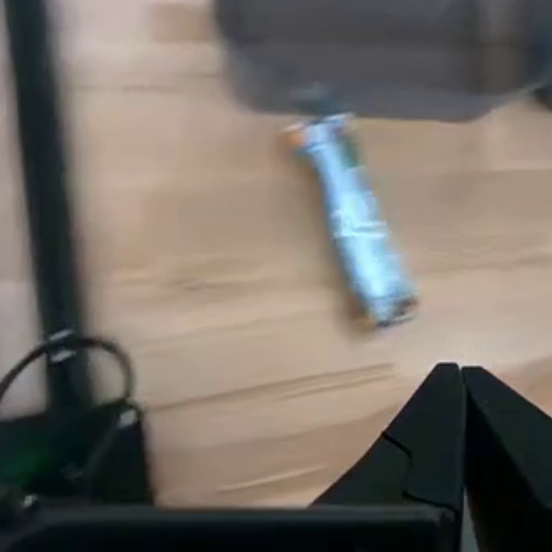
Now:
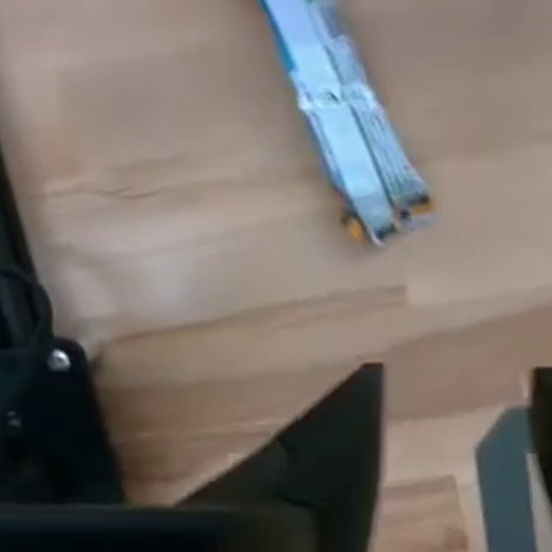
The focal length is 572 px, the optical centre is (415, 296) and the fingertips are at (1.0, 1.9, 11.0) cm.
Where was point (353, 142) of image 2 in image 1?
[373, 260]
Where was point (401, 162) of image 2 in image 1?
[401, 276]
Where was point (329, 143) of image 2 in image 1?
[359, 259]
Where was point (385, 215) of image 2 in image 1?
[389, 311]
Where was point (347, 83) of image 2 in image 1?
[374, 221]
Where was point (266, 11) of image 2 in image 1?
[317, 171]
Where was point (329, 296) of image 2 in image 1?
[340, 371]
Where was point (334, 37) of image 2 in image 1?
[364, 192]
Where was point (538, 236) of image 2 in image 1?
[481, 331]
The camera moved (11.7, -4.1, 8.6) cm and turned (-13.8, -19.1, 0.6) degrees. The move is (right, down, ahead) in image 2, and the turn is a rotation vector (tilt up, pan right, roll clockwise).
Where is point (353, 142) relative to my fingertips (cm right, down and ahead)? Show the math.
In image 1: (373, 260)
Lens distortion: small
With the camera's turn undone = (373, 260) rotated by (13.8, 19.1, -0.6) degrees = (570, 111)
Disparity in x = 570 - 353 = 217 px
Pixels from centre = 570 - 415 = 155 px
Depth = (focal length * move right - pixels from centre * move ahead) / disparity = (572 * 11.7 - 155 * 8.6) / 217 = (6692.4 - 1333) / 217 = 5359.4 / 217 = 24.7 cm
Right of the camera = (x - centre x) * depth / focal length = (353 - 415) * 24.7 / 572 = -2.7 cm
Down from the camera = (y - centre y) * depth / focal length = (142 - 296) * 24.7 / 572 = -6.6 cm
From the fingertips = (right, down, depth) - fingertips = (-2.7, -6.6, 24.7) - (1.0, 1.9, 11.0) = (-3.7, -8.5, 13.7) cm
If I closed now, would that point be between the fingertips? no
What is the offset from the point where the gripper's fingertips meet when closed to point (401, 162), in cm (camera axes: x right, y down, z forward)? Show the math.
In image 1: (401, 276)
Lens distortion: small
With the camera's turn undone = (401, 276) rotated by (13.8, 19.1, -0.6) degrees = (601, 127)
Disparity in x = 601 - 401 = 200 px
Pixels from centre = 601 - 415 = 186 px
Depth = (focal length * move right - pixels from centre * move ahead) / disparity = (572 * 11.7 - 186 * 8.6) / 200 = (6692.4 - 1599.6) / 200 = 5092.8 / 200 = 25.5 cm
Right of the camera = (x - centre x) * depth / focal length = (401 - 415) * 25.5 / 572 = -0.6 cm
Down from the camera = (y - centre y) * depth / focal length = (162 - 296) * 25.5 / 572 = -6.0 cm
From the fingertips = (right, down, depth) - fingertips = (-0.6, -6.0, 25.5) - (1.0, 1.9, 11.0) = (-1.6, -7.9, 14.5) cm
If I closed now, would that point be between the fingertips? no
